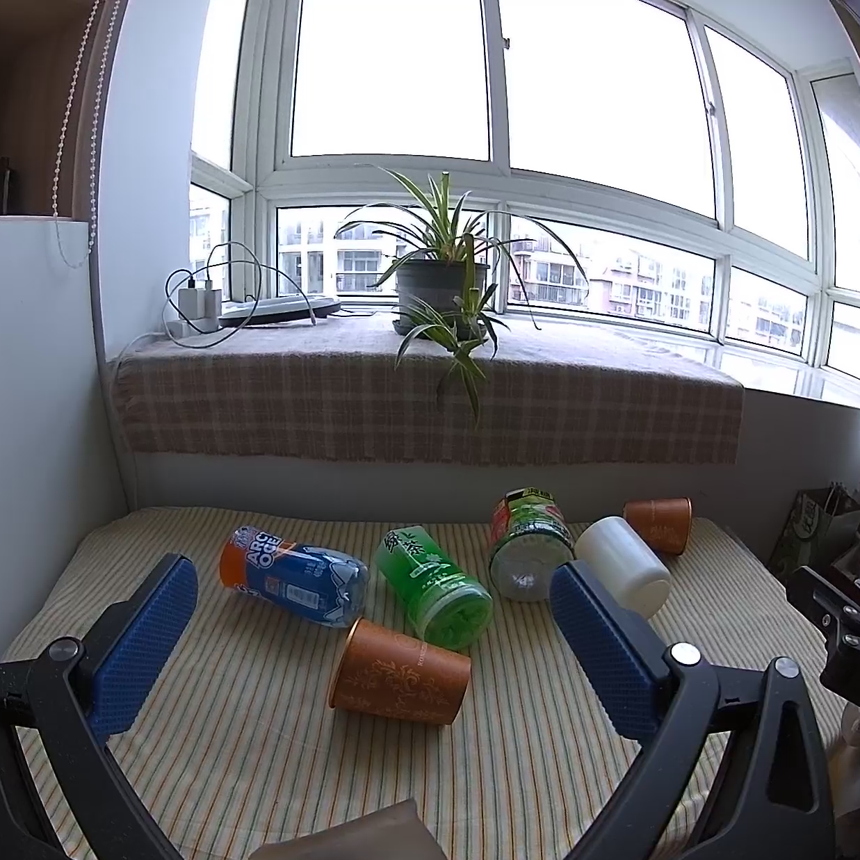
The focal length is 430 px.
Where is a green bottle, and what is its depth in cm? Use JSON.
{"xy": [447, 607], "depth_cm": 29.9}
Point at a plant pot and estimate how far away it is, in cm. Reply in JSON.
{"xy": [432, 280], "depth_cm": 57.4}
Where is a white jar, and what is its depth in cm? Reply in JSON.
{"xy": [613, 550], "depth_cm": 34.4}
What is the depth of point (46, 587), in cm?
37.9
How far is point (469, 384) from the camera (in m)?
0.433
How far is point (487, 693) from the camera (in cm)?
27.8
